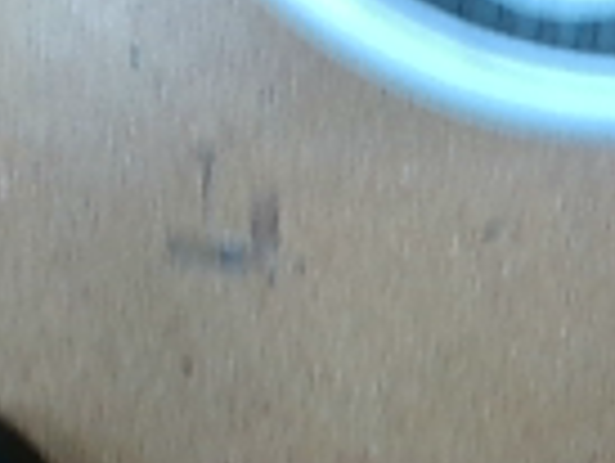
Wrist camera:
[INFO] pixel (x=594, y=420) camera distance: 54.5 centimeters.
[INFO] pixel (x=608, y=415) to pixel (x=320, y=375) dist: 11.8 centimeters.
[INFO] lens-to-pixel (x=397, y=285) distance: 54.2 centimeters.
